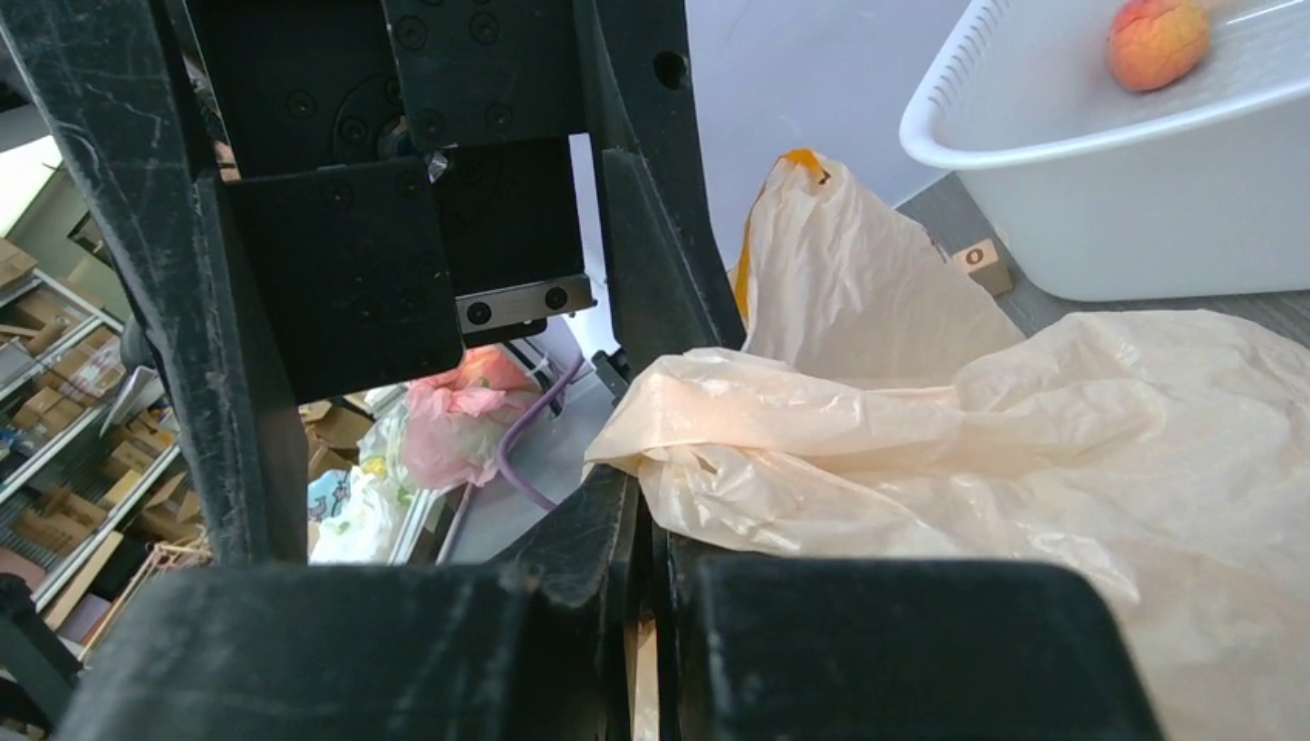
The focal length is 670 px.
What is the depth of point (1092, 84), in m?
0.54
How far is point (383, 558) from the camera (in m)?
0.94
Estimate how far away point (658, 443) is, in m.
0.11
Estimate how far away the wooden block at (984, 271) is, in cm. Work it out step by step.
Physical size ≈ 4.0 cm
Edge pixels: (971, 247), (997, 294)
Size in the image = √((997 − 971)² + (294 − 247)²) = 54 px
Depth = focal length × physical size / size in the image = 670 × 4.0 / 54 = 49.6 cm
